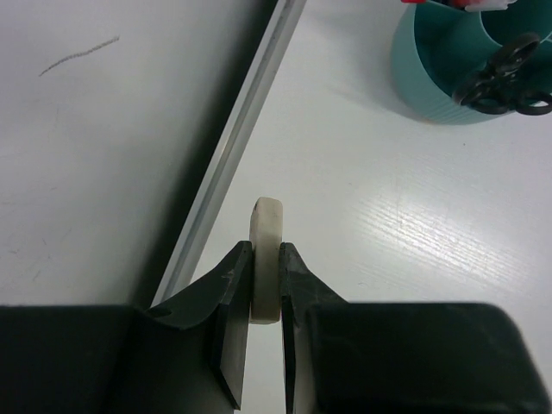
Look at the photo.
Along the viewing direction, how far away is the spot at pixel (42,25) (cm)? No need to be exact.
19 cm.
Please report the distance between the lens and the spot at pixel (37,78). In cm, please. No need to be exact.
20 cm.
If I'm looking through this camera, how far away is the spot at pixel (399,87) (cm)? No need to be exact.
34 cm.
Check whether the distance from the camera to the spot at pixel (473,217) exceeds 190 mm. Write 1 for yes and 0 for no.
1
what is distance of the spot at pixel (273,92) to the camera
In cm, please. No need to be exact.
39 cm.
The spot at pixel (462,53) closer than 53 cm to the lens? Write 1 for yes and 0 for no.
1
